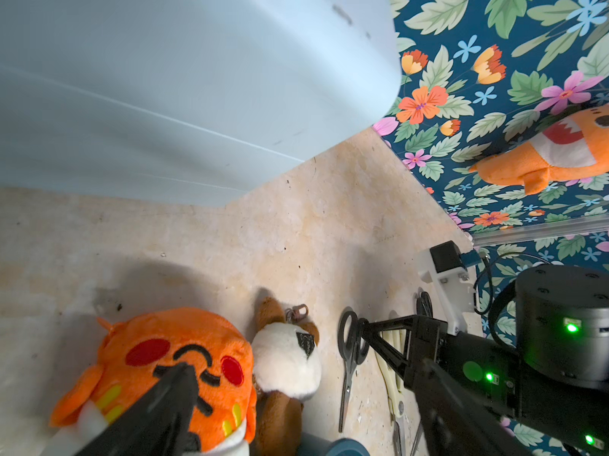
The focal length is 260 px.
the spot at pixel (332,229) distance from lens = 32.3 centimetres
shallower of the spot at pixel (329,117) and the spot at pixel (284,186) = the spot at pixel (329,117)
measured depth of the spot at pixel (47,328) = 13.8 centimetres
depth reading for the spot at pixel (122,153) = 11.0 centimetres
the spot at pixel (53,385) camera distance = 13.6 centimetres
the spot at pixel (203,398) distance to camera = 13.0 centimetres
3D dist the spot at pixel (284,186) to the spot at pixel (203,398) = 19.6 centimetres
